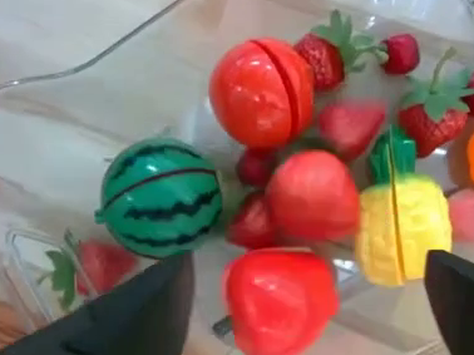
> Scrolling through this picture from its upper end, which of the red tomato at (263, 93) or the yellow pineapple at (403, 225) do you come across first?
the red tomato
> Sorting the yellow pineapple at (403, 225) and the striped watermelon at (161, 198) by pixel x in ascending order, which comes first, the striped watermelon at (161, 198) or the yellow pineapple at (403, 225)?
the striped watermelon
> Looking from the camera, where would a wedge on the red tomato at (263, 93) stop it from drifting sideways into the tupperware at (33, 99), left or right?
left
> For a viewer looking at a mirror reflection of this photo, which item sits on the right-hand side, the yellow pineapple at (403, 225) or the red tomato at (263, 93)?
the red tomato
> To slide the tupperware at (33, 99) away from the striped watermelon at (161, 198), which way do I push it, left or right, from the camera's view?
left
